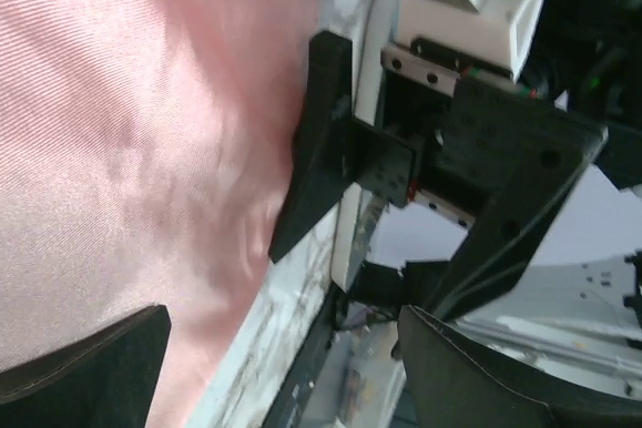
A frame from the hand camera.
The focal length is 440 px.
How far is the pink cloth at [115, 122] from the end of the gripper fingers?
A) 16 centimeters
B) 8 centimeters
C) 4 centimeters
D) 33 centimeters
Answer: B
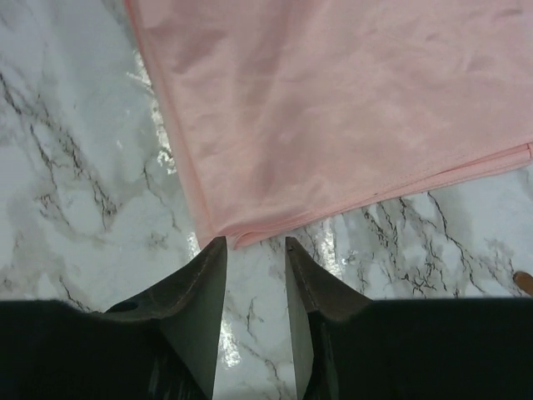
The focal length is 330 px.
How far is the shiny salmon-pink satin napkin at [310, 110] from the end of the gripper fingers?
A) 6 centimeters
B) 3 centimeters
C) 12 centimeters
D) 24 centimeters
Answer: C
